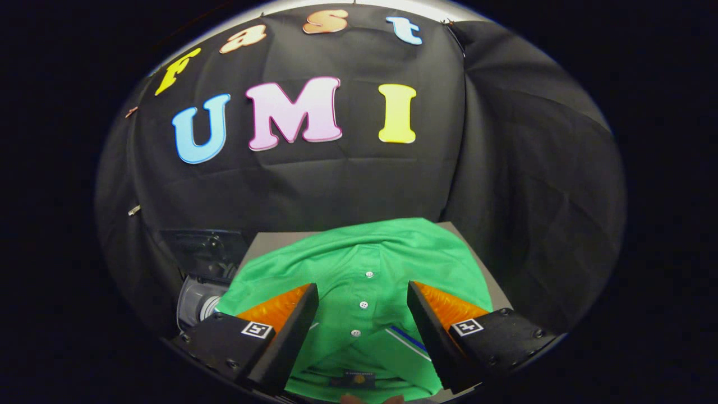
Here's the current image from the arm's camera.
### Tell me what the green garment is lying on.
The green garment is lying on a grey flat surface.

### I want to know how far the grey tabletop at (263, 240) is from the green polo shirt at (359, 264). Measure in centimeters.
19.6

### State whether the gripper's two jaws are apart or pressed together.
The gripper's two jaws are apart.

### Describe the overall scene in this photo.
A wide fisheye view shows a two-jawed gripper with black and orange fingers reaching over a green garment on a grey surface. Behind it hangs a black cloth backdrop decorated with colourful cut-out letters.

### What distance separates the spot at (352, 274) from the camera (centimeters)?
21.9

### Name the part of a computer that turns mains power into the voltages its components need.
The power supply unit

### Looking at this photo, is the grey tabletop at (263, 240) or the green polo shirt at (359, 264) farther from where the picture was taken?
grey tabletop

